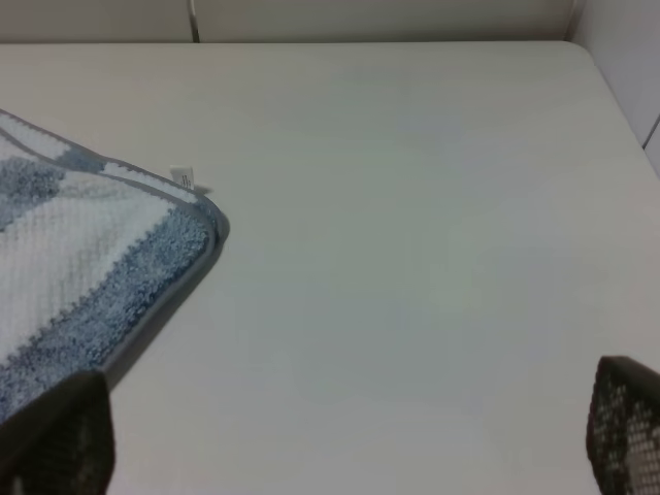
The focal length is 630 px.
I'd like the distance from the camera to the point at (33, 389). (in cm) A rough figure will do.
About 38 centimetres.

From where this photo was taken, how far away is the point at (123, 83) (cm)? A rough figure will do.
About 61 centimetres.

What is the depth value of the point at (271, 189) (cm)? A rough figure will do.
About 52 centimetres.

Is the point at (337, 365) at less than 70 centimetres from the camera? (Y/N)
Y.

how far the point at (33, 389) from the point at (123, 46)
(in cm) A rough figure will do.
About 39 centimetres.

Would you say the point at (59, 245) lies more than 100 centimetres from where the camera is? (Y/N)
N.

